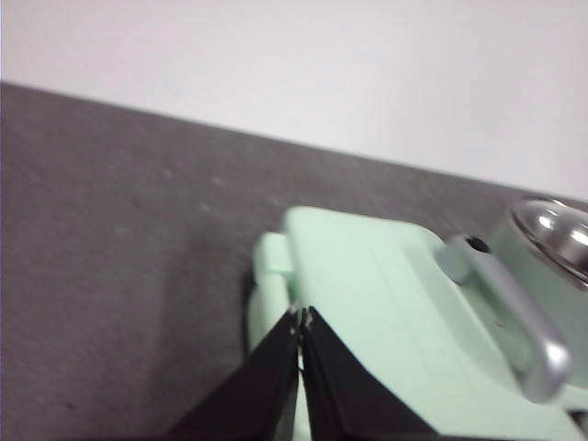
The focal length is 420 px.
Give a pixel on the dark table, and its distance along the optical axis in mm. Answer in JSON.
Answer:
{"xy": [110, 239], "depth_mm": 401}

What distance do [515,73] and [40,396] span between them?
2.735 feet

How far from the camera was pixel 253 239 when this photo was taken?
46.9 cm

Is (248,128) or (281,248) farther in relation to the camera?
(248,128)

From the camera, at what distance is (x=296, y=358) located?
4.12 inches

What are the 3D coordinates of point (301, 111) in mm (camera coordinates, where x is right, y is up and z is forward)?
(1, 189, 722)

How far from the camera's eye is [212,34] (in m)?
0.63

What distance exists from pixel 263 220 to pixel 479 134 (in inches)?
20.86

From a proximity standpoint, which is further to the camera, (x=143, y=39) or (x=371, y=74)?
(x=371, y=74)

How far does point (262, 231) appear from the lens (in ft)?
1.60

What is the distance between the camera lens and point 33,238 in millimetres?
373

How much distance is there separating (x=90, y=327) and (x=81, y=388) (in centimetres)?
5.1

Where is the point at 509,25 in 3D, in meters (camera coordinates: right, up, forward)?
(0.351, 0.330, 0.707)

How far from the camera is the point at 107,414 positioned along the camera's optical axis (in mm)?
269

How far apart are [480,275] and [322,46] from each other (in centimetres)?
48.4

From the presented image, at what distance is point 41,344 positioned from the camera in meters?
0.29

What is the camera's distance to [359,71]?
70.2cm

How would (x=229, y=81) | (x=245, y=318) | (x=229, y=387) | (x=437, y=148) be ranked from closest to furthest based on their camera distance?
(x=229, y=387) < (x=245, y=318) < (x=229, y=81) < (x=437, y=148)
